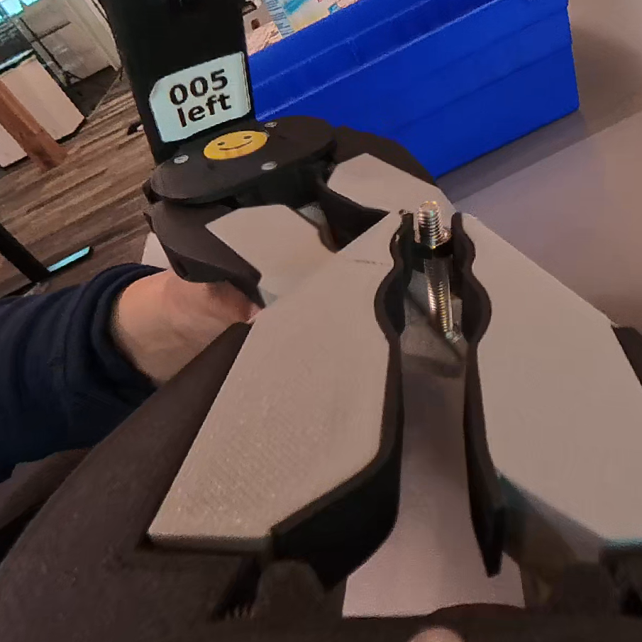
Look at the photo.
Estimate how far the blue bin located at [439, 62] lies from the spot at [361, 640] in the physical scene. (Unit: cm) 36.6cm
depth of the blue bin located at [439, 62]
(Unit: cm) 35.2cm
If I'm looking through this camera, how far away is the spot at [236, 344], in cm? 9.6cm
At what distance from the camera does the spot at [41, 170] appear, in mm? 5232mm
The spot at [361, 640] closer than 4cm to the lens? no
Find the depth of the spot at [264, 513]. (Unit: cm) 7.1cm
